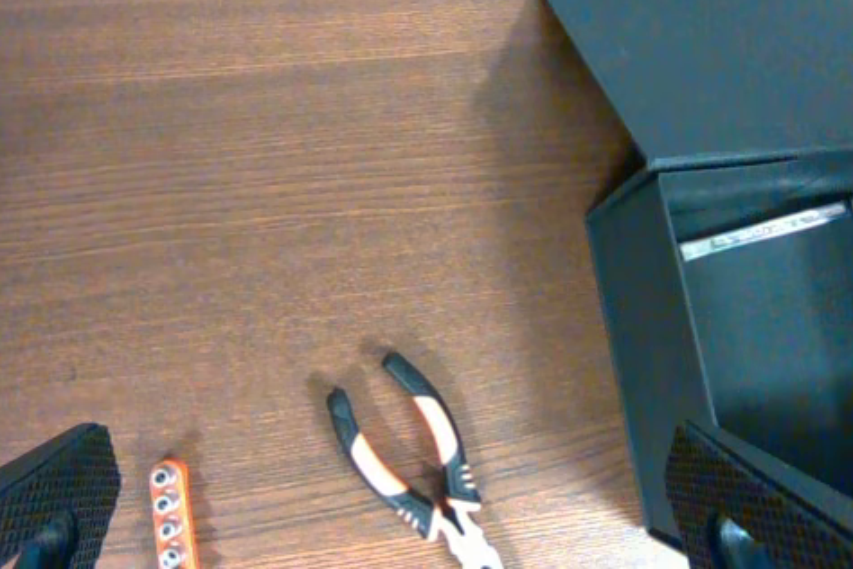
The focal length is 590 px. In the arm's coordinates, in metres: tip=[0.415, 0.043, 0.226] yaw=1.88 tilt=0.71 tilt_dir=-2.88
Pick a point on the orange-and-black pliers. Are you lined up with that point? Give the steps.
Orange-and-black pliers: at (436, 517)
Spot straight below the gripper: (376, 414)
Gap right in the picture ≈ 0.030 m
Gap up in the picture ≈ -0.051 m
Picture right, in the arm's axes = (cos(yaw), sin(yaw)) = (cos(1.88), sin(1.88)) = (-0.304, 0.953)
Picture up, in the arm's axes = (-sin(yaw), cos(yaw)) = (-0.953, -0.304)
Move = gap right × picture right + gap up × picture up = 0.030 × (-0.304, 0.953) + (-0.051) × (-0.953, -0.304) = (0.039, 0.044) m
New position = tip + move = (0.415, 0.043) + (0.039, 0.044) = (0.454, 0.087) m
Length of the move = √(0.039² + 0.044²) = 0.059 m
Lined up (within 0.02 m)? 0.059 ≥ 0.02, so no
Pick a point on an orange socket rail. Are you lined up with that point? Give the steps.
Orange socket rail: at (168, 476)
Spot straight below the gripper: (376, 414)
Gap right in the picture ≈ -0.107 m
Gap up in the picture ≈ -0.031 m
Picture right, in the arm's axes = (cos(yaw), sin(yaw)) = (cos(1.88), sin(1.88)) = (-0.304, 0.953)
Picture up, in the arm's axes = (-sin(yaw), cos(yaw)) = (-0.953, -0.304)
Move = gap right × picture right + gap up × picture up = -0.107 × (-0.304, 0.953) + (-0.031) × (-0.953, -0.304) = (0.062, -0.093) m
New position = tip + move = (0.415, 0.043) + (0.062, -0.093) = (0.477, -0.050) m
Length of the move = √(0.062² + (-0.093)²) = 0.112 m
Lined up (within 0.02 m)? 0.112 ≥ 0.02, so no
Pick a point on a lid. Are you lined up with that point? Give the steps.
Lid: at (756, 71)
Spot straight below the gripper: (376, 414)
Gap right in the picture ≈ 0.212 m
Gap up in the picture ≈ 0.190 m
Picture right, in the arm's axes = (cos(yaw), sin(yaw)) = (cos(1.88), sin(1.88)) = (-0.304, 0.953)
Picture up, in the arm's axes = (-sin(yaw), cos(yaw)) = (-0.953, -0.304)
Move = gap right × picture right + gap up × picture up = 0.212 × (-0.304, 0.953) + 0.190 × (-0.953, -0.304) = (-0.246, 0.144) m
New position = tip + move = (0.415, 0.043) + (-0.246, 0.144) = (0.169, 0.187) m
Length of the move = √((-0.246)² + 0.144²) = 0.285 m
Lined up (within 0.02 m)? 0.285 ≥ 0.02, so no
